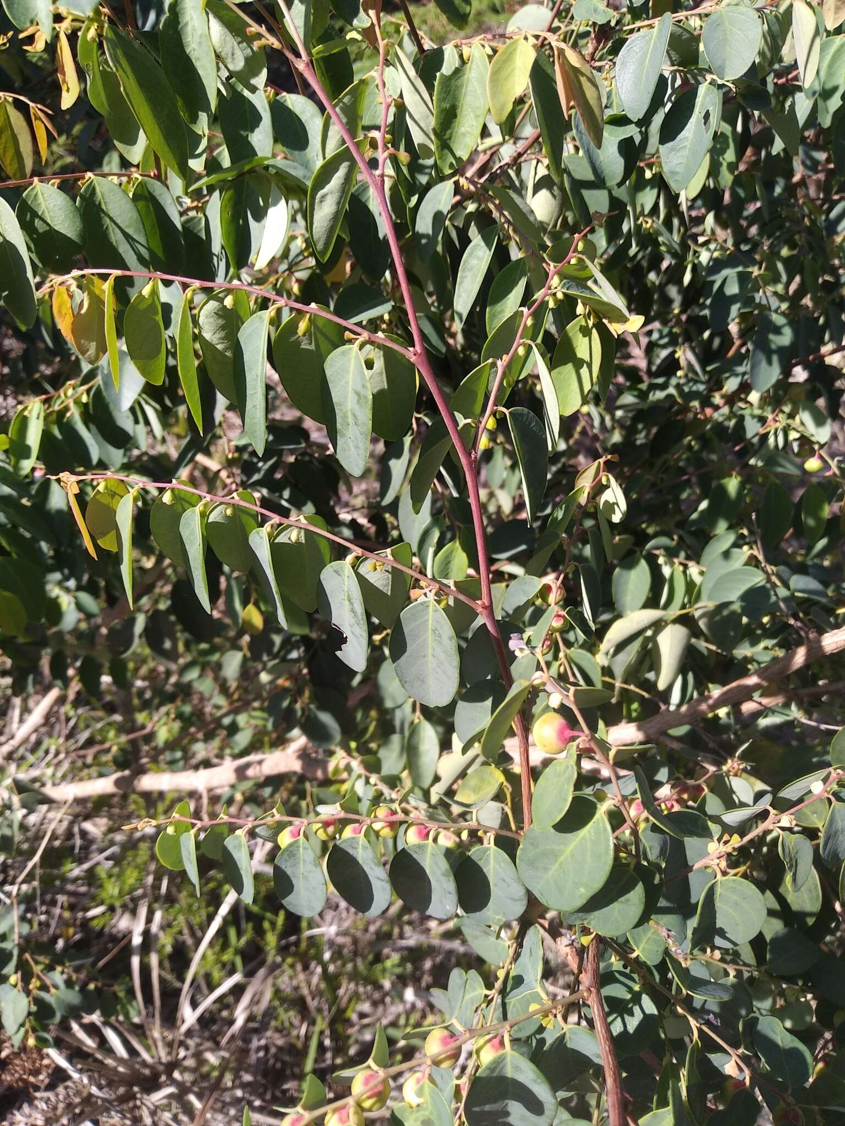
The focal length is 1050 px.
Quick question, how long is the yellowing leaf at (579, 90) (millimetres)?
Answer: 39 mm.
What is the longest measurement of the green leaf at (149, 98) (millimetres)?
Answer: 59 mm.
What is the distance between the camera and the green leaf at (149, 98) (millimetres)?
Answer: 368 mm.
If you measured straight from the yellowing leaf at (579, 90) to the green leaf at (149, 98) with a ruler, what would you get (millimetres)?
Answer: 152 mm.
